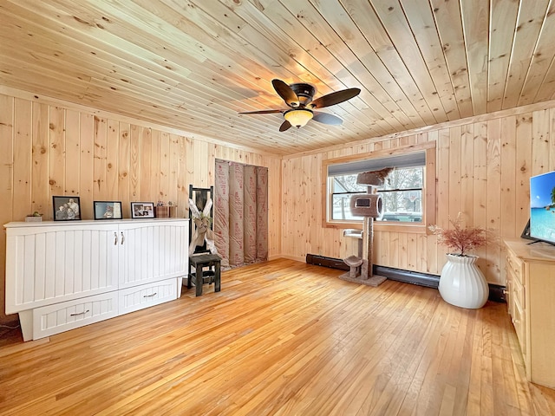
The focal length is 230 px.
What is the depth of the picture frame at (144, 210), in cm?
309.5
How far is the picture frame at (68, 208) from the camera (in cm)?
251.8
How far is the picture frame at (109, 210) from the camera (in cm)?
282.6
